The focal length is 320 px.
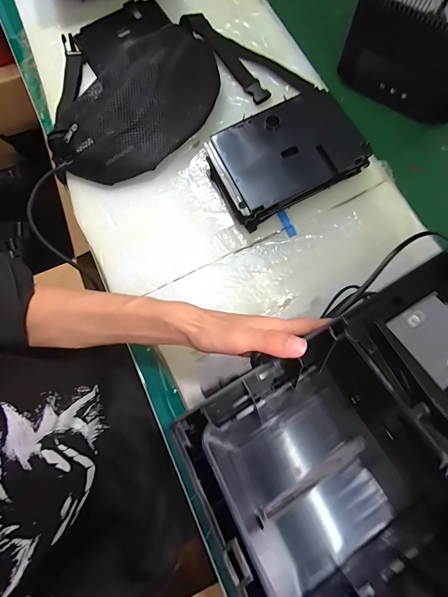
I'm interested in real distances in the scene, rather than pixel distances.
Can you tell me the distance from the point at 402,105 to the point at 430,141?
71 millimetres

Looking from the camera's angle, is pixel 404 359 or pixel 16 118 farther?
pixel 16 118

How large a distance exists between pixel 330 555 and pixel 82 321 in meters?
0.320

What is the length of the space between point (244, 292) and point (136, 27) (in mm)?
498

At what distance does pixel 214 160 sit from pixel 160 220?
115 mm

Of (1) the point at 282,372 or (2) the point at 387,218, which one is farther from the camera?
(2) the point at 387,218

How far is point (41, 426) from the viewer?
32.7cm

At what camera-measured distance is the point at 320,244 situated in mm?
433

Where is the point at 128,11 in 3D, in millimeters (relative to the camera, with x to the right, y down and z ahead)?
(-164, -504, 509)

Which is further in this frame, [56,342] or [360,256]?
[360,256]

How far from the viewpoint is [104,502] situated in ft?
1.314

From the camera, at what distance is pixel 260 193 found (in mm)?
385

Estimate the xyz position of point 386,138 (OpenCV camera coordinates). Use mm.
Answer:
(265, -263, 468)

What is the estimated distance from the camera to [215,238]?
0.449 m

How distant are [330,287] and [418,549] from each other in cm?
26.7

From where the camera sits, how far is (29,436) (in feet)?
1.030

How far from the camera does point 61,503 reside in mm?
316

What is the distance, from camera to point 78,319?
350 mm

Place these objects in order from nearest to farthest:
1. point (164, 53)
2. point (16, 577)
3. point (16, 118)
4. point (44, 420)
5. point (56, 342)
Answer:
point (16, 577), point (44, 420), point (56, 342), point (164, 53), point (16, 118)

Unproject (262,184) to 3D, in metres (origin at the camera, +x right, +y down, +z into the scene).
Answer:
(0.051, -0.148, 0.387)

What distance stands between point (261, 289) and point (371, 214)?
192 millimetres

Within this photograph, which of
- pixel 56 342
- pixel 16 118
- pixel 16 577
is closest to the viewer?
pixel 16 577

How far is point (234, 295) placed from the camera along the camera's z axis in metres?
0.440
